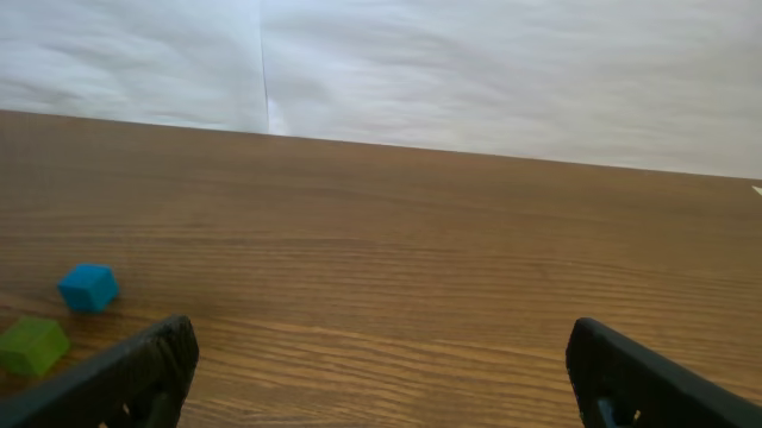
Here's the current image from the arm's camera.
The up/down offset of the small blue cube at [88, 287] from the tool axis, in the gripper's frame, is 11.5 centimetres down.
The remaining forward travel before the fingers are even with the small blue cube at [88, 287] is 16.1 centimetres.
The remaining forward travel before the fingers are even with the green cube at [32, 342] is 10.8 centimetres.
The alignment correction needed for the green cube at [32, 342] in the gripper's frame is 23.0 centimetres left and 11.9 centimetres down.
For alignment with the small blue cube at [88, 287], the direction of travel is left.
